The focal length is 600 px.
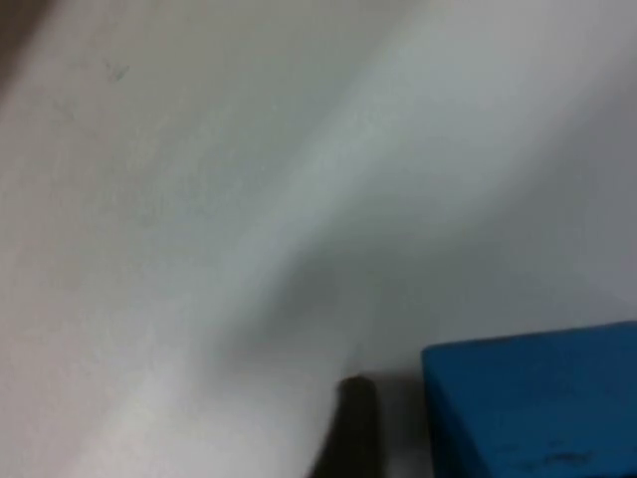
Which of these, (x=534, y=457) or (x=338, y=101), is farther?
(x=338, y=101)

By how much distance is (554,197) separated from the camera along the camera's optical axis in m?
0.118

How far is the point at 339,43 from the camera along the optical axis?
111mm

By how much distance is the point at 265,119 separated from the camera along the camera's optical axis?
0.113 metres

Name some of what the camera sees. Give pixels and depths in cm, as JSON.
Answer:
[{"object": "blue cube", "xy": [532, 403], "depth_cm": 9.1}]

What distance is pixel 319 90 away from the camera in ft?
0.370

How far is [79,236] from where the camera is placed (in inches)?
4.58

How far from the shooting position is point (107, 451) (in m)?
0.124

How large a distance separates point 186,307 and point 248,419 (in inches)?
1.04

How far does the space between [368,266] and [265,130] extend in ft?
0.107

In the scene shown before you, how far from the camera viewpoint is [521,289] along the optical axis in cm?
12.1

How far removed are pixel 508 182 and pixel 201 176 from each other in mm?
58

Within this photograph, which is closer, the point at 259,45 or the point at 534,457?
the point at 534,457

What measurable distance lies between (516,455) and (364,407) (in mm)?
28

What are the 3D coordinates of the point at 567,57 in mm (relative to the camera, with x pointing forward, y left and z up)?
(113, -46, 37)

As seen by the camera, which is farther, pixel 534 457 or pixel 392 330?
pixel 392 330

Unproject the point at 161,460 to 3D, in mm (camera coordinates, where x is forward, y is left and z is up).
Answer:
(125, 32, -42)

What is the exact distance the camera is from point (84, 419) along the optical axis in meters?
0.123
